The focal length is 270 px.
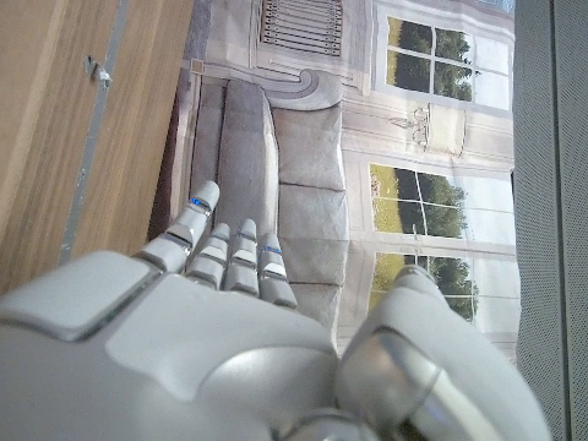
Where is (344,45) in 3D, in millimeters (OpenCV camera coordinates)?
(117, -373, 645)

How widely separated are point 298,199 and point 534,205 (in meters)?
1.178

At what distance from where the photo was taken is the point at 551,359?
3.555 feet

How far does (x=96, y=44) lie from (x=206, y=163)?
29.8 cm

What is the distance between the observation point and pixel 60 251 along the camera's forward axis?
0.236 metres

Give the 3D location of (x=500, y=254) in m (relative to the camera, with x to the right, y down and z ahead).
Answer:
(0.501, 0.077, 0.664)

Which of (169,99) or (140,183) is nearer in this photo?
(140,183)

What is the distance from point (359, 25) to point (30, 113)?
26.73 inches

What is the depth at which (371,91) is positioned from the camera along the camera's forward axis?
65.6cm

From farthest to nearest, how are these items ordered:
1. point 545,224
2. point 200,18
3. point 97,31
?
point 545,224 > point 200,18 > point 97,31

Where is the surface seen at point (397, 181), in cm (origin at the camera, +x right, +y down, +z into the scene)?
(23.9, -8.2, 63.7)

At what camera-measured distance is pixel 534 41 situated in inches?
47.98

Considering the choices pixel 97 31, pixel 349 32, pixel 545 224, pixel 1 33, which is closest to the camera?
pixel 1 33

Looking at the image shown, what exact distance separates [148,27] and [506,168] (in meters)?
0.843

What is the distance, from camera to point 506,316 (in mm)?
661

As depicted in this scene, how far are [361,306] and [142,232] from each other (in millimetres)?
451

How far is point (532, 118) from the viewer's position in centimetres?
119.6

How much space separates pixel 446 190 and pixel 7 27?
740 millimetres

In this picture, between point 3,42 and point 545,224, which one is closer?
point 3,42

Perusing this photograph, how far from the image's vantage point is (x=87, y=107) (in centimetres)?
24.5

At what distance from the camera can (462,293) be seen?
2.026 feet

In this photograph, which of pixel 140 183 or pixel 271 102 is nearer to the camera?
pixel 140 183

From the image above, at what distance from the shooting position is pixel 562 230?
1.074m
